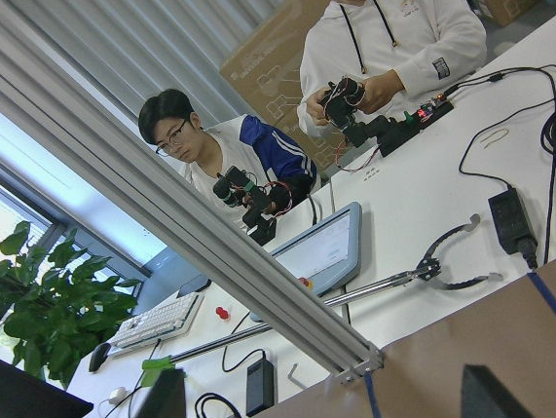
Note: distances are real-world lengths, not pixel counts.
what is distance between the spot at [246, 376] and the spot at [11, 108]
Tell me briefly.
Best guess: 26.5 inches.

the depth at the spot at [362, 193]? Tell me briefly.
Roughly 42.2 inches from the viewpoint.

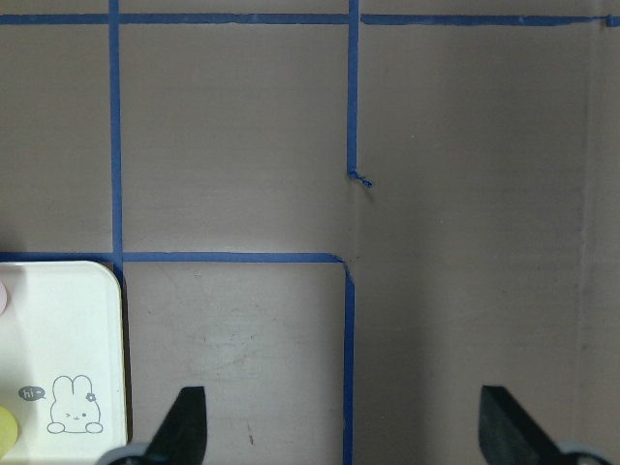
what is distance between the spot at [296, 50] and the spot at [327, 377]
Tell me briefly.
Best guess: 13.3 inches.

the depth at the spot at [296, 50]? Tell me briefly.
Roughly 17.8 inches from the viewpoint.

